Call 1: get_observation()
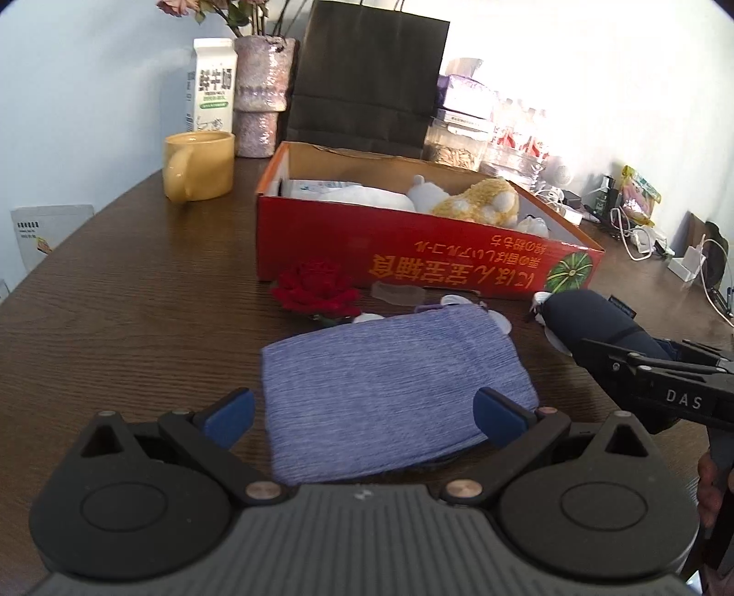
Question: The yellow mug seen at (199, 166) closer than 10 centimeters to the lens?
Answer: No

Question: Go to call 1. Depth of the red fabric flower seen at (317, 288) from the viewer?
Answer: Close to 21.6 centimeters.

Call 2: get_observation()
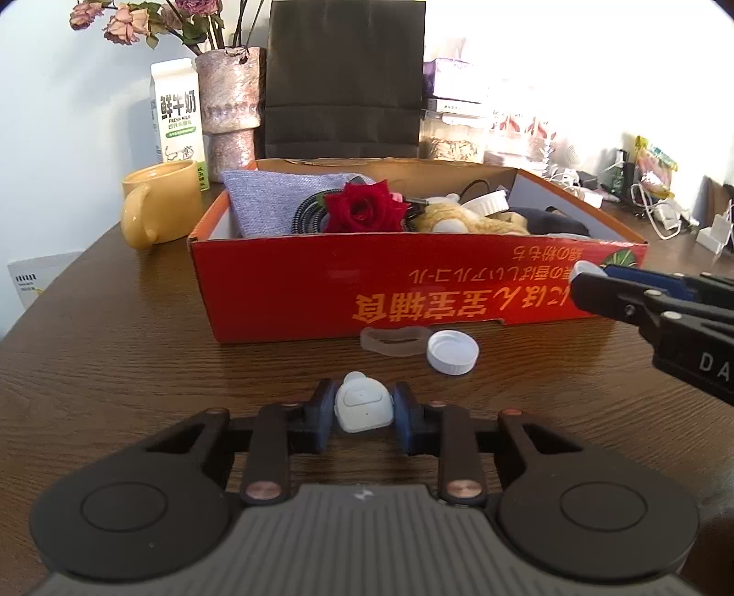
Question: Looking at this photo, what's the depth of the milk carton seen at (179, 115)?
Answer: It's 40.8 centimeters away.

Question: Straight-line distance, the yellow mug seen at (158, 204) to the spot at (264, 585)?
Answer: Just about 36.3 centimeters.

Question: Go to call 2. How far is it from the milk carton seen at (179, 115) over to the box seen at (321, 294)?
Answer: Around 44.6 centimeters.

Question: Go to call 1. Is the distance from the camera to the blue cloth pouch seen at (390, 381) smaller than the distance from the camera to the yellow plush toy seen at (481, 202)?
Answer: Yes

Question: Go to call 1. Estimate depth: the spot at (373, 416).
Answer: Around 15.5 centimeters.

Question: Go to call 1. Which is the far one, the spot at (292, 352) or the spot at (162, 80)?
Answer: The spot at (162, 80), by depth.

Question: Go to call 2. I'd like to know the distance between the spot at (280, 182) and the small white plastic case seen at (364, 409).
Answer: About 19.9 centimeters, straight-line.

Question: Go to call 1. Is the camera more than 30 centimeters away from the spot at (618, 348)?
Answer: No

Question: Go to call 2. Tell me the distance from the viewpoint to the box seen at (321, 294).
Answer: About 18.5 centimeters.

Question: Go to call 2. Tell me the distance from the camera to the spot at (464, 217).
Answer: 23.7 centimeters.

